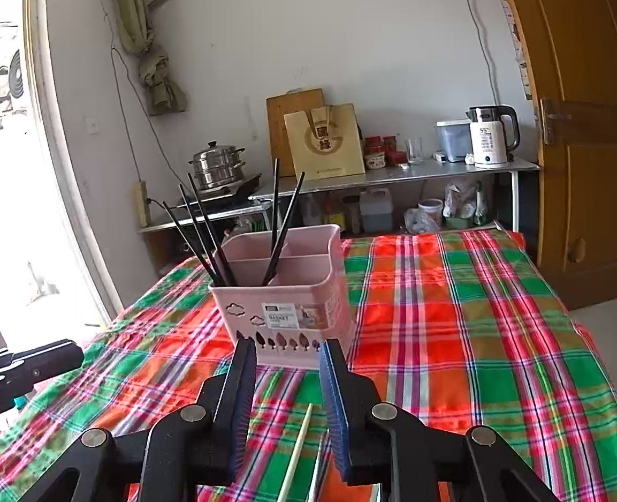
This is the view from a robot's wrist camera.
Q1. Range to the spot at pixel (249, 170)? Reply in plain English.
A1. I'd say 1.80 meters.

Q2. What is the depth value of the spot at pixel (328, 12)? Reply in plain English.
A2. The depth is 1.37 meters.

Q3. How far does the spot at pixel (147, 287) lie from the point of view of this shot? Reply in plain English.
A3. The depth is 1.57 meters.

